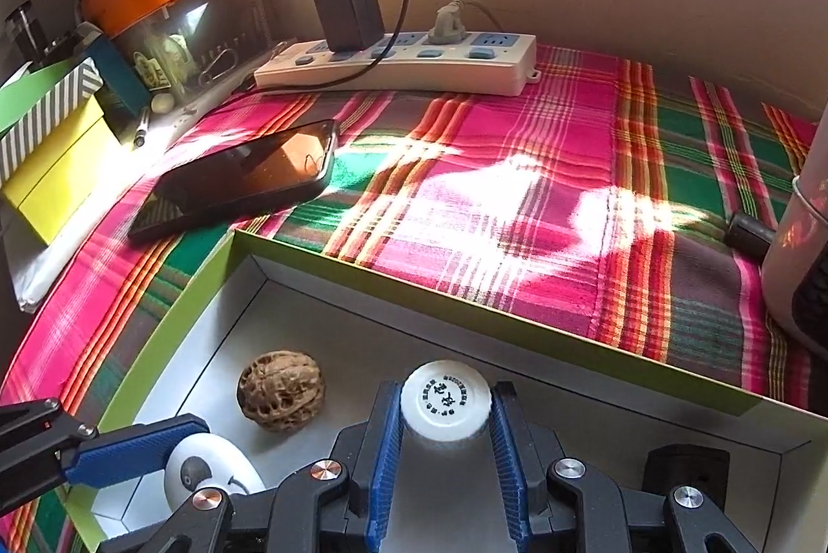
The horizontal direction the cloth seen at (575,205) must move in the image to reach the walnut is left.
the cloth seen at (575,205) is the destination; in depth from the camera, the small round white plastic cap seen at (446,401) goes farther
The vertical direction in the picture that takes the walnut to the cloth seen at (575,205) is up.
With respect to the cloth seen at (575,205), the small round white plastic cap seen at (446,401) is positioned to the left in the frame.
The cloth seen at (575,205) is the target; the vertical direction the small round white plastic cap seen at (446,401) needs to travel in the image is up.
